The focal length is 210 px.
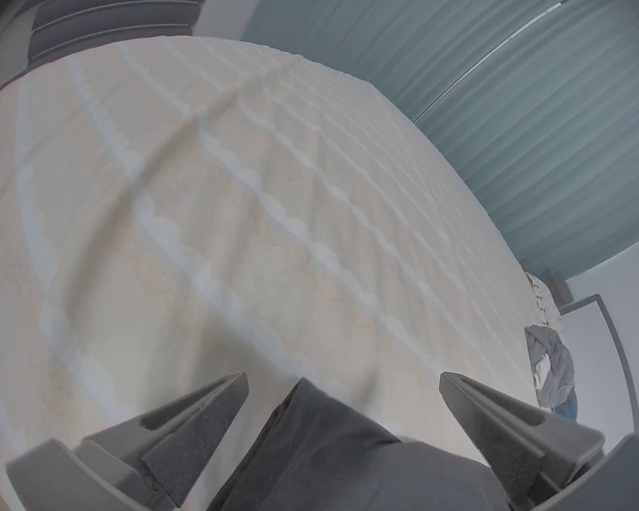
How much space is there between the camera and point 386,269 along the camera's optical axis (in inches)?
7.70

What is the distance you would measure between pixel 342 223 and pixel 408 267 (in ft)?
0.296

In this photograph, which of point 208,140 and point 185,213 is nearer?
point 185,213

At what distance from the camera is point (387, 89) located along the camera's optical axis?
1115 millimetres

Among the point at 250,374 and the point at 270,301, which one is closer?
the point at 250,374

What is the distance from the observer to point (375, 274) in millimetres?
183

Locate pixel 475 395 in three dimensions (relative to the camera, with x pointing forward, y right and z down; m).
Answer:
(0.055, 0.058, 0.052)

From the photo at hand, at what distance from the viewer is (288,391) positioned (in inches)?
3.95

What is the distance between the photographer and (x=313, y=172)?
0.701 feet

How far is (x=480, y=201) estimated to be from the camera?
1.179 meters

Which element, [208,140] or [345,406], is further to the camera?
[208,140]

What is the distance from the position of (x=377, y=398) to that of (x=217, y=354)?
0.109m

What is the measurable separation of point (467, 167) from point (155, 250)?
156.8 centimetres

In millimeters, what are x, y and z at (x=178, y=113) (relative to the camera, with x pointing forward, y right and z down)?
(159, -135, -136)

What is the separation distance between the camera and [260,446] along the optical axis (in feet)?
0.247

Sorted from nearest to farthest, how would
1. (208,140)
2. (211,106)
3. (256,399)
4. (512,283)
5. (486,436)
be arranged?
(486,436) → (256,399) → (208,140) → (211,106) → (512,283)

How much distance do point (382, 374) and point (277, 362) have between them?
80 millimetres

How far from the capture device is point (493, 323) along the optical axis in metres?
0.289

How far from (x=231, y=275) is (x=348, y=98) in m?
0.548

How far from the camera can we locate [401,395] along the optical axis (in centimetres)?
13.2

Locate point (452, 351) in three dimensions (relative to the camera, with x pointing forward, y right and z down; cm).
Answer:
(18.9, 14.7, 10.5)

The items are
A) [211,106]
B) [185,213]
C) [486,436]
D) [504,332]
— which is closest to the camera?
[486,436]

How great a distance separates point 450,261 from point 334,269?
0.232m
